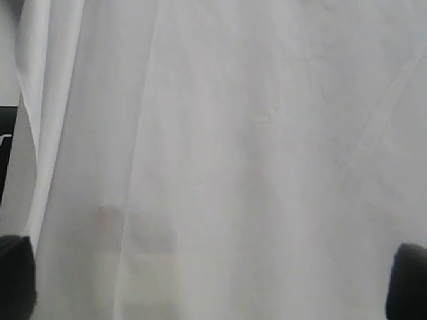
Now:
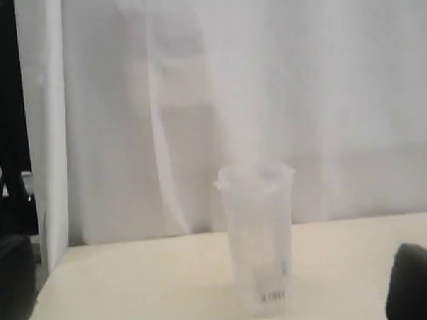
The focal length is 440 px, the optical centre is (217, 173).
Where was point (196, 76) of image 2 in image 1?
[164, 274]
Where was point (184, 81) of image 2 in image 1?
[152, 277]
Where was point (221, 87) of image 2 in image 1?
[187, 287]
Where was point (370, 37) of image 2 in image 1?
[330, 256]
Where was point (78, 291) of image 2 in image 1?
out of view
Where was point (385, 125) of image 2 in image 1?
out of view
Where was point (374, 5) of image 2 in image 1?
[332, 229]
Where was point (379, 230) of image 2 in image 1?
out of view
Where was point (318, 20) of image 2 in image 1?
[282, 235]
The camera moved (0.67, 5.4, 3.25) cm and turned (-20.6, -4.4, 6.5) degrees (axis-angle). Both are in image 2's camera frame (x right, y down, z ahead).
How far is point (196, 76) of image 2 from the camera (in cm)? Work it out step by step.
In image 1: (164, 274)
Lens distortion: small
Without the rotation = (164, 274) rotated by (20.6, 4.4, -6.5) degrees = (202, 117)
Shift in y = 117 - 76 = 41 px
Pixels from centre = 117 - 173 = -56 px
Depth = (focal length * move down - pixels from centre * move ahead) / shift = (440 * 5.4 - (-56) * 3.25) / 41 = (2376 - (-182)) / 41 = 2558 / 41 = 62.4 cm
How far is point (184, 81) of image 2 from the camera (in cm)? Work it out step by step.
In image 1: (152, 277)
Lens distortion: small
Without the rotation = (152, 277) rotated by (20.6, 4.4, -6.5) degrees = (190, 121)
Shift in y = 121 - 81 = 40 px
Pixels from centre = 121 - 173 = -52 px
Depth = (focal length * move down - pixels from centre * move ahead) / shift = (440 * 5.4 - (-52) * 3.25) / 40 = (2376 - (-169)) / 40 = 2545 / 40 = 63.6 cm
